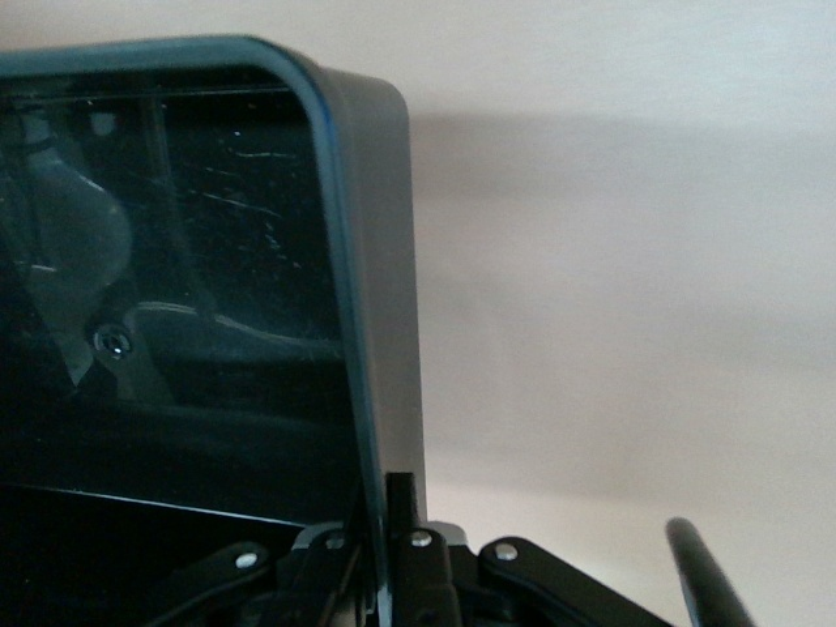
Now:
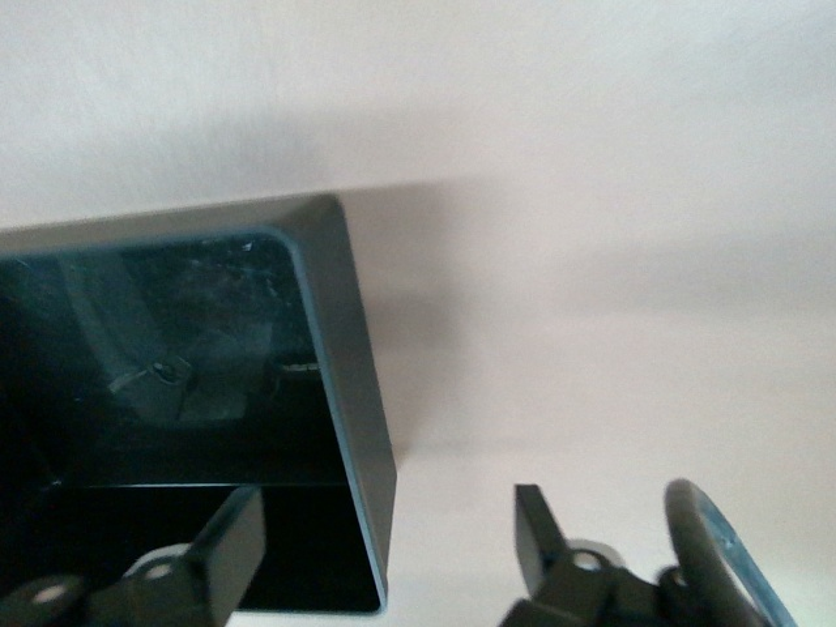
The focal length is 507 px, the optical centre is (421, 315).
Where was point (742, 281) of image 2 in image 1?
[477, 288]
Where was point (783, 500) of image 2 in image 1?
[513, 489]
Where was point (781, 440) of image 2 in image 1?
[511, 435]
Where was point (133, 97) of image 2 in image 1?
out of view
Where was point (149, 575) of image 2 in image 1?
on the gripper
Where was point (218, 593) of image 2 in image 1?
on the gripper
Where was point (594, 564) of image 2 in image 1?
on the gripper
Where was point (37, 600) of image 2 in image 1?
on the gripper
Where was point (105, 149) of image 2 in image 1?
out of view
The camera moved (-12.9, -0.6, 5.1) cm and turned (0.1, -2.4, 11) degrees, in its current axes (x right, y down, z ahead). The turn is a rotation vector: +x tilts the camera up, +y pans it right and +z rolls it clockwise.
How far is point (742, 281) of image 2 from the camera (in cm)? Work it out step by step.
Same point in image 1: (477, 288)
Lens distortion: small
With the camera's turn undone = (477, 288) rotated by (-0.1, 2.4, -11) degrees = (492, 276)
Parallax in x = 492 - 742 = -250 px
Pixels from centre = 492 - 421 = 71 px
Depth = (focal length * move right - pixels from centre * move ahead) / parallax = (507 * (-12.9) - 71 * 5.1) / (-250) = (-6540.3 - 362.1) / (-250) = -6902.4 / (-250) = 27.6 cm
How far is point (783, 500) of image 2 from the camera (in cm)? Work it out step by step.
Same point in image 1: (513, 489)
Lens distortion: small
With the camera's turn undone = (513, 489) rotated by (-0.1, 2.4, -11) degrees = (567, 469)
Parallax in x = 567 - 783 = -216 px
Pixels from centre = 567 - 421 = 146 px
Depth = (focal length * move right - pixels from centre * move ahead) / parallax = (507 * (-12.9) - 146 * 5.1) / (-216) = (-6540.3 - 744.6) / (-216) = -7284.9 / (-216) = 33.7 cm
